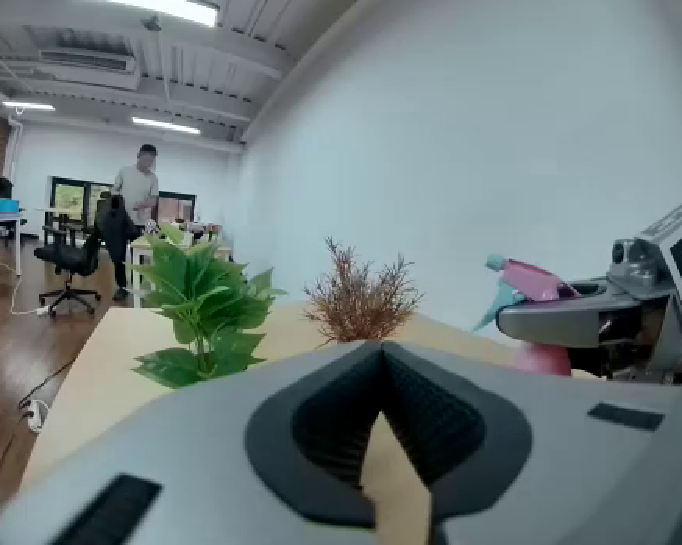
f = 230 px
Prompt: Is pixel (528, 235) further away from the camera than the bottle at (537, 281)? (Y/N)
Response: Y

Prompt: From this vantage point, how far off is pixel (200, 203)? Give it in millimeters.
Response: 4683 millimeters

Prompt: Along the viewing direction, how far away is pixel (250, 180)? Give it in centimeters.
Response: 351.0 centimeters

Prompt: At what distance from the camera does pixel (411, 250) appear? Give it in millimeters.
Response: 957 millimeters

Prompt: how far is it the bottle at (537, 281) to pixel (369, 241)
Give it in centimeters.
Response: 104.3 centimeters

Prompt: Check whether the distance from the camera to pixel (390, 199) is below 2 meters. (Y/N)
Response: Y

